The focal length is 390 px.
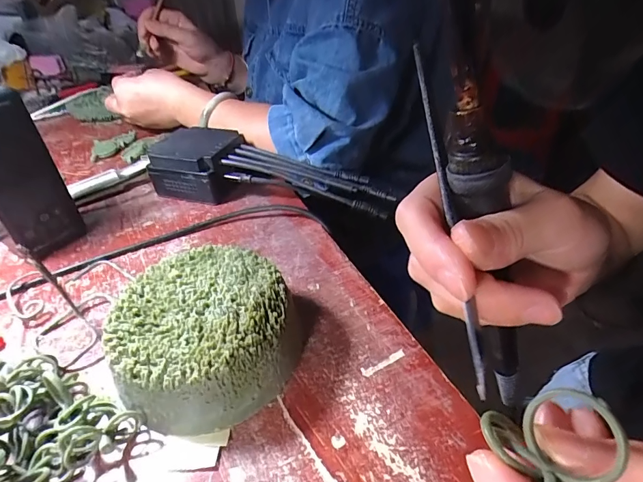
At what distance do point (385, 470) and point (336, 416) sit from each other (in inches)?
1.38

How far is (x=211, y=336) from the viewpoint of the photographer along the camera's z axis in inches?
7.94

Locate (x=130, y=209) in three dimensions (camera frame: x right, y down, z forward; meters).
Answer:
(-0.194, -0.032, 0.397)

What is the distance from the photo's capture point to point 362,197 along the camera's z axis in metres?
0.365

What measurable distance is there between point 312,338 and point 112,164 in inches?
14.95

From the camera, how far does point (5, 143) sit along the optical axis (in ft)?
0.959

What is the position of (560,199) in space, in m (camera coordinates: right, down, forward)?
(0.091, -0.016, 0.149)

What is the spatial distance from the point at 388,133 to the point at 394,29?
0.112m

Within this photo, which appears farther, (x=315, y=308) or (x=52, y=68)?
(x=52, y=68)

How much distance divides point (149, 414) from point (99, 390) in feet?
0.159

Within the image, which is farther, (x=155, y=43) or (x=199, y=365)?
(x=155, y=43)

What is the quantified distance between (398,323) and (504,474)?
0.518ft

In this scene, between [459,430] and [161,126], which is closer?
[459,430]

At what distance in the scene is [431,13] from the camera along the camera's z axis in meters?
0.435

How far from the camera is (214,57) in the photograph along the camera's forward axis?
0.633 metres

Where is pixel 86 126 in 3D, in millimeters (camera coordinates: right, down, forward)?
(-351, -171, 585)

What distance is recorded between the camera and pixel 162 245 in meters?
0.340

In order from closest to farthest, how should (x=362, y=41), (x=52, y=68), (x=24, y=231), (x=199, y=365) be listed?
(x=199, y=365) → (x=24, y=231) → (x=362, y=41) → (x=52, y=68)

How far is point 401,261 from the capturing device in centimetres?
82.6

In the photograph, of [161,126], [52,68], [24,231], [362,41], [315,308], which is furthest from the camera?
[52,68]

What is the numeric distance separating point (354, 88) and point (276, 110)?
0.085 metres

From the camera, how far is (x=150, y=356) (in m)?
0.196

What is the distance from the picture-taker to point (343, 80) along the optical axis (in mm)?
371
